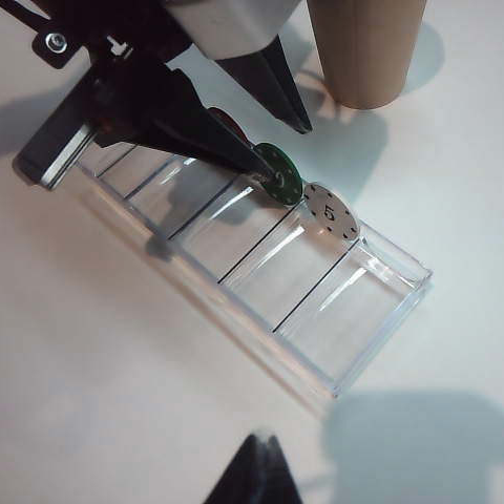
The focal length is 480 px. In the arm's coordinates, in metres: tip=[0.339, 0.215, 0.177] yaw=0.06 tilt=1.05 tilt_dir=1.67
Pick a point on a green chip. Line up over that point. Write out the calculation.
Green chip: pixel (285, 189)
Going straight down, the gripper lands at: (310, 477)
Offset right in the image: about -0.014 m
Offset up in the image: about 0.144 m
Image right, in the arm's axes = (cos(yaw), sin(yaw)) = (cos(0.06), sin(0.06)) = (0.998, 0.060)
Image up, in the arm's axes = (-sin(yaw), cos(yaw)) = (-0.060, 0.998)
Move = offset right * image right + offset up * image up = -0.014 * (0.998, 0.060) + 0.144 * (-0.060, 0.998) = (-0.023, 0.143) m
Target = tip + move = (0.339, 0.215) + (-0.023, 0.143) = (0.316, 0.358) m
Length of the move = sqrt((-0.023)^2 + 0.143^2) = 0.145 m
Lined up to begin with (within 0.02 m)? 0.145 >= 0.02, so no
